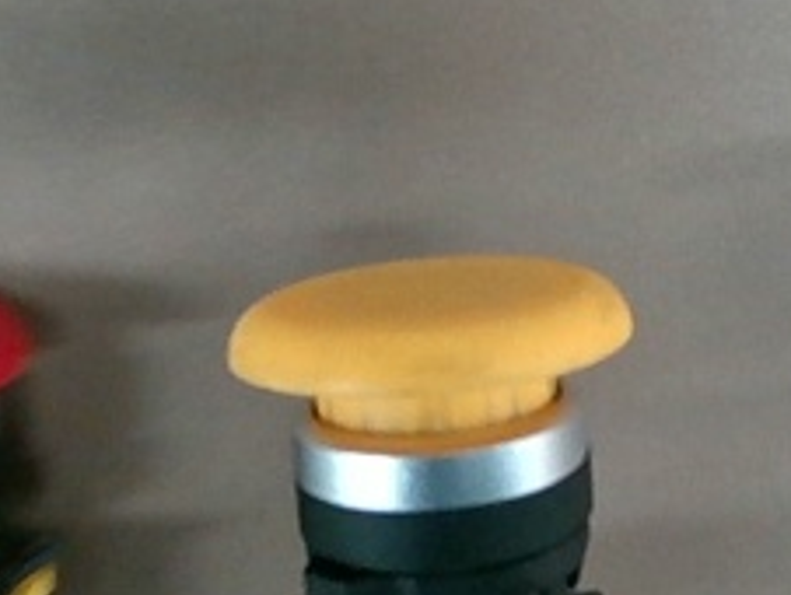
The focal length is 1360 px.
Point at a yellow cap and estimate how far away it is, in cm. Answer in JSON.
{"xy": [428, 348], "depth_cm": 12.9}
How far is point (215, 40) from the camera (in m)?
0.191
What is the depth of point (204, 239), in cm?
19.8
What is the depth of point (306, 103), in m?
0.193
